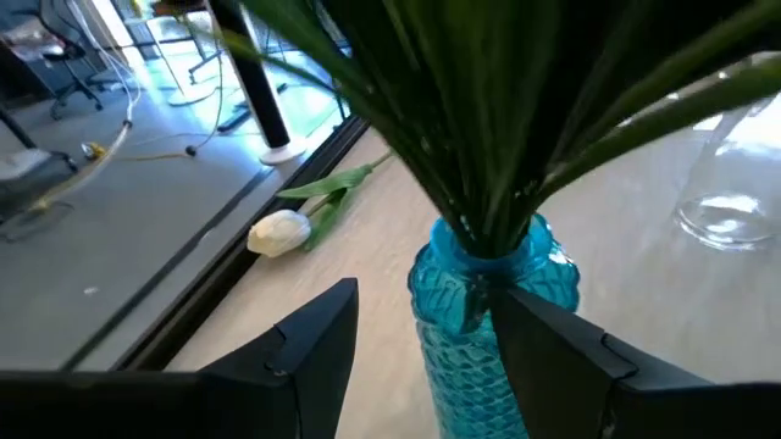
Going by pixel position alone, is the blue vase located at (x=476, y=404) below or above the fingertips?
below
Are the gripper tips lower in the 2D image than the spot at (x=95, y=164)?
yes
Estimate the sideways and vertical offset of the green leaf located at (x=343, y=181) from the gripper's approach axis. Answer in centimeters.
5.8 centimeters to the left, 3.2 centimeters down
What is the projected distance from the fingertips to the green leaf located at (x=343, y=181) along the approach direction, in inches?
10.2 inches
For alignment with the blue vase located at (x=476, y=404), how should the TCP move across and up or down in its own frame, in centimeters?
1.8 centimeters to the right, 4.9 centimeters down
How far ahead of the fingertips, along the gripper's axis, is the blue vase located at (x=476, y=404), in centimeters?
0.9 centimeters
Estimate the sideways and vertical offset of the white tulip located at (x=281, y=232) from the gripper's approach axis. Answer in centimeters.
9.8 centimeters to the left, 5.5 centimeters down
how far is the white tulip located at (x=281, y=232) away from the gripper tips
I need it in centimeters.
21.7 centimeters
